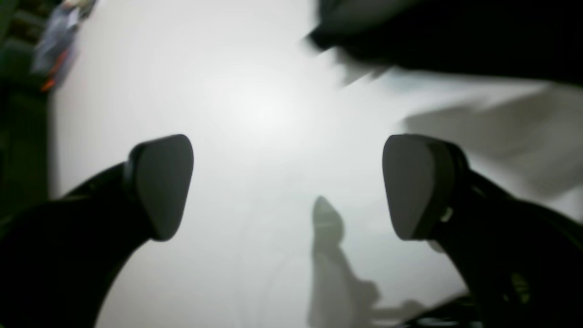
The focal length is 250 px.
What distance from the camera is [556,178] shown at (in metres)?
0.142

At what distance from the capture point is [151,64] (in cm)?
42.4

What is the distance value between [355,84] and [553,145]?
0.137 metres

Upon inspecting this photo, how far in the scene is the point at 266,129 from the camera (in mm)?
268

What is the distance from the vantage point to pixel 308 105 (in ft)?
0.791

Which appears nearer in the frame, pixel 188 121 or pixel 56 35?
pixel 188 121

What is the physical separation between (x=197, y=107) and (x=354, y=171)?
0.243 metres

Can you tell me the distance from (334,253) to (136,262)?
351 millimetres

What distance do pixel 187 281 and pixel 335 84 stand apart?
300mm

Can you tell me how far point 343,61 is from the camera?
22.4 cm

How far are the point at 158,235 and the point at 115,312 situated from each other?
1.580 feet

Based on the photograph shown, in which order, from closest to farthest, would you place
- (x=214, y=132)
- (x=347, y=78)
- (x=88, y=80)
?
(x=347, y=78) → (x=214, y=132) → (x=88, y=80)

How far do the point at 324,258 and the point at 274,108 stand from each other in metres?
0.158

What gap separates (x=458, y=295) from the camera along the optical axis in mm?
161

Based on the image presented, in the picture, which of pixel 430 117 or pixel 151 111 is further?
pixel 151 111

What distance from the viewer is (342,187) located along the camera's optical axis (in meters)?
0.215

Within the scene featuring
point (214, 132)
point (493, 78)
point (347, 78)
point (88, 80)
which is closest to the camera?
point (493, 78)

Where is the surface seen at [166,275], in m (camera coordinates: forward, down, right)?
(0.346, 0.154, -0.183)

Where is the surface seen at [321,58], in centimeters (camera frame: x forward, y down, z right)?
(23.7, -10.3, 2.4)

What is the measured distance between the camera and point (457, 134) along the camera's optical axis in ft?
0.561

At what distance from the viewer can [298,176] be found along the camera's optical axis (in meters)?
0.240

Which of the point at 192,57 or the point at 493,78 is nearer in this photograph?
the point at 493,78

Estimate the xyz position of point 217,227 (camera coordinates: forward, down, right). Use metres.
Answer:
(0.298, 0.073, -0.095)
